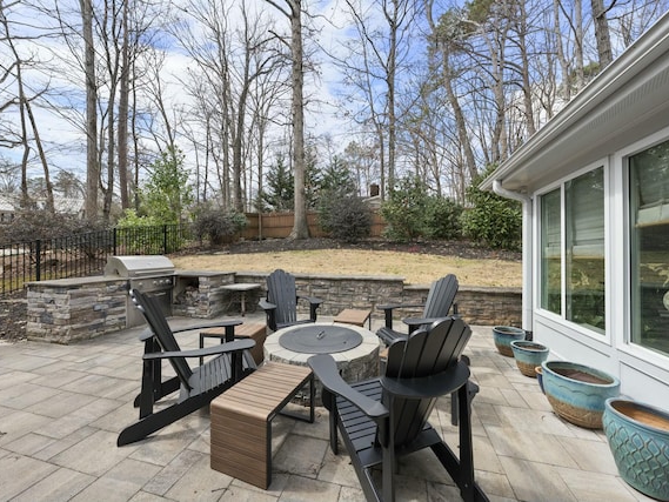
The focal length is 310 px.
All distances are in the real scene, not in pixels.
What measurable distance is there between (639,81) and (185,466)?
3.20 metres

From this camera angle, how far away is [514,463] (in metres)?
1.81

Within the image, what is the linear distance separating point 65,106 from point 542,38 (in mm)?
15735

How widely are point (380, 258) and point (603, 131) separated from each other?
5776mm

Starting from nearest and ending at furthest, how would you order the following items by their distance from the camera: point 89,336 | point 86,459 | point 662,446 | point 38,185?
point 662,446 < point 86,459 < point 89,336 < point 38,185

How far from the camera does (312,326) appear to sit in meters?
3.16

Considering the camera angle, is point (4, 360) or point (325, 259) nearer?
point (4, 360)

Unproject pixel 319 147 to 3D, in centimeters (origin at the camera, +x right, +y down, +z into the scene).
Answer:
(-85, -573, 1693)

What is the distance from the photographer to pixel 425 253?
8561 millimetres

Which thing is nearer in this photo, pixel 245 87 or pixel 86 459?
pixel 86 459

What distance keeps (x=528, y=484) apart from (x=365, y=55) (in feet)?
49.3

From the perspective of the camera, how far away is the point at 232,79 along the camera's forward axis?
14546 mm

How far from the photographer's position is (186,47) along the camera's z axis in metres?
13.5

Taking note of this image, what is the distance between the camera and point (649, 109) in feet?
6.32

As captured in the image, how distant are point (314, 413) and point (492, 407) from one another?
142cm

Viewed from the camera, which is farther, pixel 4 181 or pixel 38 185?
pixel 38 185

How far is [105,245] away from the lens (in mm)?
7449

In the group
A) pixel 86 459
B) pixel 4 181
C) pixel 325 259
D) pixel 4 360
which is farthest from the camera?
pixel 4 181

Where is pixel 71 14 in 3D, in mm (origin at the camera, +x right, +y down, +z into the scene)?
(-7556, -6778, 8725)

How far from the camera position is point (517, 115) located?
42.4ft

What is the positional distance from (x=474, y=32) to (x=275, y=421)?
1270cm

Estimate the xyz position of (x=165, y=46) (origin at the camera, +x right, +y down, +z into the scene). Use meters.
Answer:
(-6.84, -8.27, 12.32)

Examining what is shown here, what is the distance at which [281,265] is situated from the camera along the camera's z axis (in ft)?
23.9
